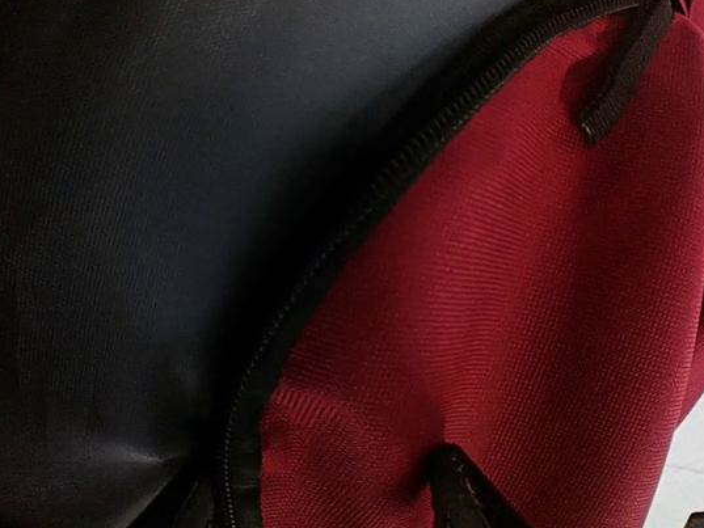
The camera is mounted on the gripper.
Range to point (139, 126)? In cm, please.
Approx. 5.8 cm

Give the 3D distance separating point (194, 408) and point (334, 66). In cm, please.
Approx. 6.4 cm

For this image, determine the depth of point (334, 66). In cm, please.
Approx. 6.7 cm

Tell me the depth offset from point (317, 125) to point (534, 237). In cm, please.
Approx. 2.3 cm

Depth of point (542, 316) from the viewer? In cm, please.
Approx. 9.3 cm

